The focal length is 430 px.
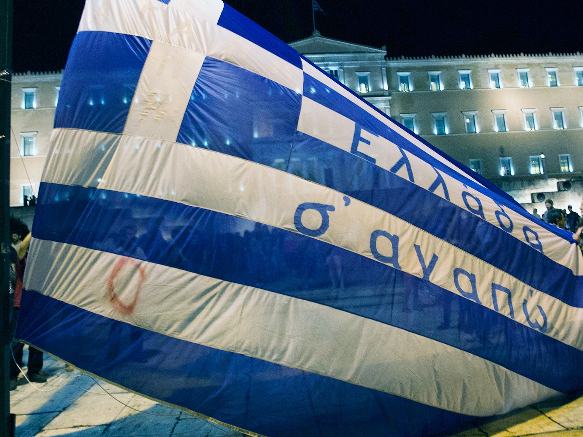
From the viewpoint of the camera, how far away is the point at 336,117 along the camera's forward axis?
3.58 meters

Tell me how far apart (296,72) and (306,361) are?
91.8 inches

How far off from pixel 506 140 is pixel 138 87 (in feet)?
142

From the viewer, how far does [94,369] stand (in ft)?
9.19

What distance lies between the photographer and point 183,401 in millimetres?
2783

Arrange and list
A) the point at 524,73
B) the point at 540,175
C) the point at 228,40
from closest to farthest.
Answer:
1. the point at 228,40
2. the point at 540,175
3. the point at 524,73

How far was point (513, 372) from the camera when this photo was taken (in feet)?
11.7

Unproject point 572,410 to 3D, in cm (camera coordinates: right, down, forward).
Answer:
(227, 155, 370)

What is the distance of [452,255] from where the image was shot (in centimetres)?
361

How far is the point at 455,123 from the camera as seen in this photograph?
40.0 metres

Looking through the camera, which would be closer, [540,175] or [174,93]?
[174,93]

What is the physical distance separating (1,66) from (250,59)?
1.93 m

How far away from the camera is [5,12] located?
10.3 feet

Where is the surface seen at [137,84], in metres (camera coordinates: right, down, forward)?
(-1.13, -0.99, 3.02)

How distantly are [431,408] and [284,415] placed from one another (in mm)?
1075

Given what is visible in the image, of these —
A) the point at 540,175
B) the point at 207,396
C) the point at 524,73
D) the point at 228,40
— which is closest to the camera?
the point at 207,396

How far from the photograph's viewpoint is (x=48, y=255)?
9.74ft

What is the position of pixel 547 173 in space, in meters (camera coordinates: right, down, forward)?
(23.16, -4.19, 40.15)

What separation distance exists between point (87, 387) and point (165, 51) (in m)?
3.92

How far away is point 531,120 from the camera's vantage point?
41.1 m

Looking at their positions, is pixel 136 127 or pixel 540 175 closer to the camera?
pixel 136 127

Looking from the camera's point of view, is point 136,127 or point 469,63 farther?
point 469,63

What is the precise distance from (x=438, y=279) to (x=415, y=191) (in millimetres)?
739
